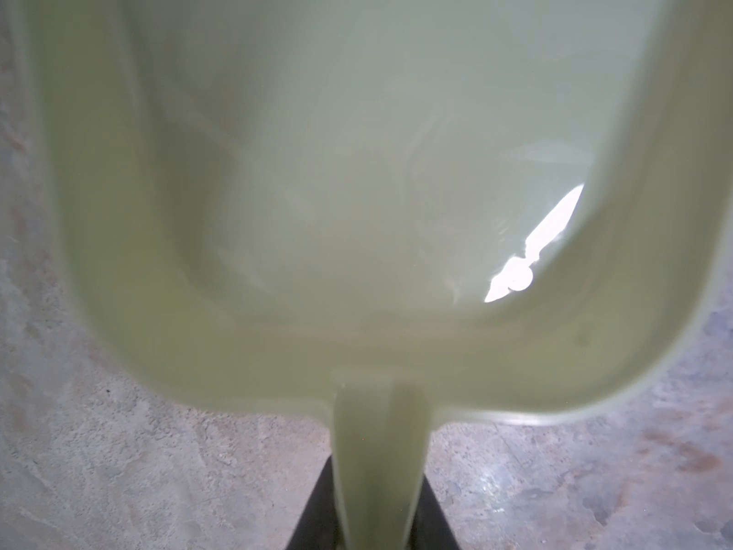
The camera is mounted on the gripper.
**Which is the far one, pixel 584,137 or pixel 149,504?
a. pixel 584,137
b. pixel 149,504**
b. pixel 149,504

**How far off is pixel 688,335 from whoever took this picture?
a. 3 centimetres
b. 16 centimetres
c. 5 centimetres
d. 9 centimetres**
d. 9 centimetres

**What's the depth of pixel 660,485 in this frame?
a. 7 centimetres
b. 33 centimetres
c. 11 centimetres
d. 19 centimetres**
c. 11 centimetres

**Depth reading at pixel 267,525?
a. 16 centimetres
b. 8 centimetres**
a. 16 centimetres

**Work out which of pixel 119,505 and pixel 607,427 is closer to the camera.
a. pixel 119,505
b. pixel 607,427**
b. pixel 607,427

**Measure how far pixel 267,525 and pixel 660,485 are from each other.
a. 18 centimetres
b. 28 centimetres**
a. 18 centimetres

